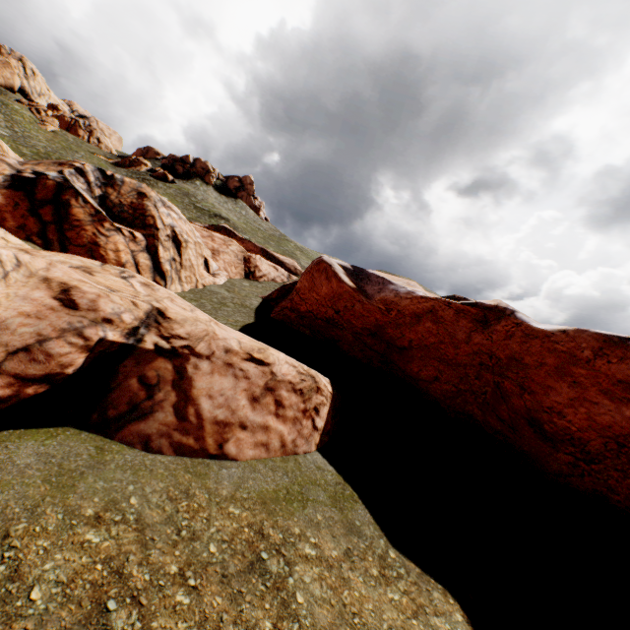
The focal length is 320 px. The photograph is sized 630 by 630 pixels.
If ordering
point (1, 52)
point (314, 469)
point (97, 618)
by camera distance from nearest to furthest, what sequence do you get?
point (97, 618) → point (314, 469) → point (1, 52)

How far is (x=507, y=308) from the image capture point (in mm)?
14734

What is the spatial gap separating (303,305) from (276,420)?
1157cm

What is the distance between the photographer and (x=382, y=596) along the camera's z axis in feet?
24.1

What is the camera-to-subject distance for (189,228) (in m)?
24.2

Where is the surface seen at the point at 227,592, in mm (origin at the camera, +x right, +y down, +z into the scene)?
(-1750, 5567, 6328)

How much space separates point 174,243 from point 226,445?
54.2 feet

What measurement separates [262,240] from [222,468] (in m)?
47.4

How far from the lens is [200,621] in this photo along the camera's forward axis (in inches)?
226

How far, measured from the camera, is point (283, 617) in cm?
627

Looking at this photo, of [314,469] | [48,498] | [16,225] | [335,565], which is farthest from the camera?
[16,225]

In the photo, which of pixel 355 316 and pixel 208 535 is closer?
pixel 208 535

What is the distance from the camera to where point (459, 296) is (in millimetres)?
62281

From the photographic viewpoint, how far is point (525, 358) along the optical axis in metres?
14.2

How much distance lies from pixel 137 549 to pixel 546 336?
51.5ft

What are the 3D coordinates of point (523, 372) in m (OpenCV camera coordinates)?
(9.48, 2.62, 14.34)

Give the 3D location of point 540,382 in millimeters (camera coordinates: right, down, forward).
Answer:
(9945, 2968, 13867)

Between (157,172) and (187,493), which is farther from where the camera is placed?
(157,172)

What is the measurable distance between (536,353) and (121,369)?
52.7 ft

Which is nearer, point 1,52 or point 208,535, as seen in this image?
point 208,535

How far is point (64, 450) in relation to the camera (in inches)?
300

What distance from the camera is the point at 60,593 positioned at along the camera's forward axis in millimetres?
5348

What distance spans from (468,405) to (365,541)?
11.0 metres
